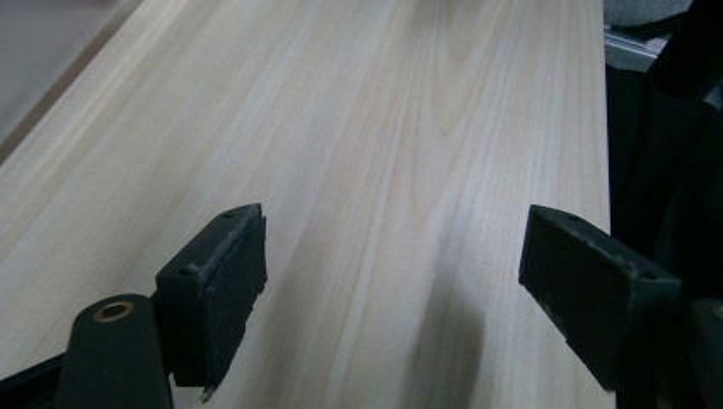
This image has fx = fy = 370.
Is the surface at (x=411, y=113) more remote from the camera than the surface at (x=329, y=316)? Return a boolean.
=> True
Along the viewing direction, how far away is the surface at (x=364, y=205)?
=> Approximately 130 millimeters.
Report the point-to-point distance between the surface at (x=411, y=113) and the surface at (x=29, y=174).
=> Approximately 138 millimeters.
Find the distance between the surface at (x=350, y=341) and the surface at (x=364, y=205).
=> Approximately 46 millimeters.
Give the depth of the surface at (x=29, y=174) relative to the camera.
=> Approximately 123 millimeters.
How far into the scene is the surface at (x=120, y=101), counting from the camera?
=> Approximately 140 millimeters.
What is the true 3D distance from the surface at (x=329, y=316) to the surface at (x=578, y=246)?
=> Approximately 70 millimeters.
